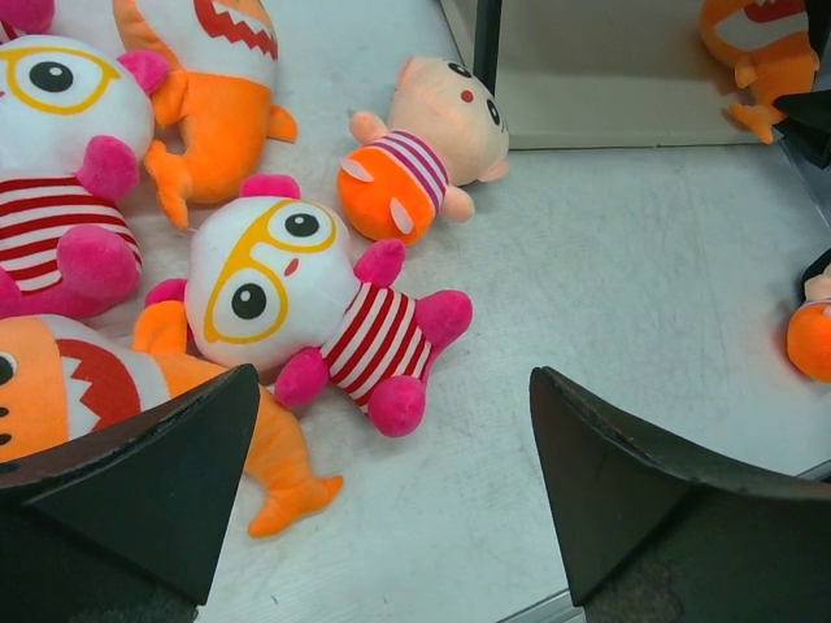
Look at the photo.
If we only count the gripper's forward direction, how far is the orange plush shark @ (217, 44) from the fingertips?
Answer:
11.7 inches
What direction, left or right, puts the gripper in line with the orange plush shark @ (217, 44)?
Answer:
left
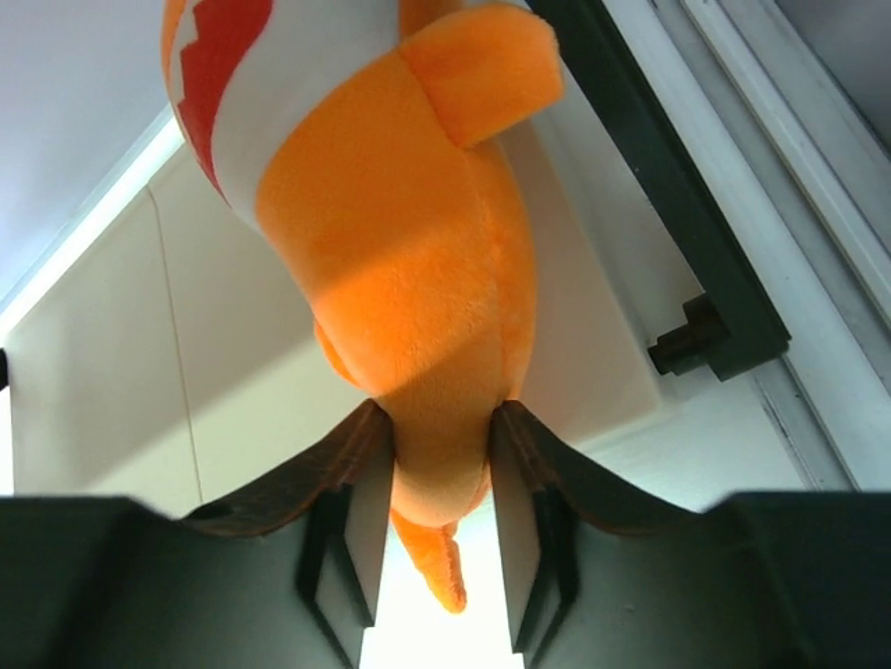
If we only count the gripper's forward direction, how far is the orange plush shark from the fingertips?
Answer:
0.9 inches
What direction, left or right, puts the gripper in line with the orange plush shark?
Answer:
left
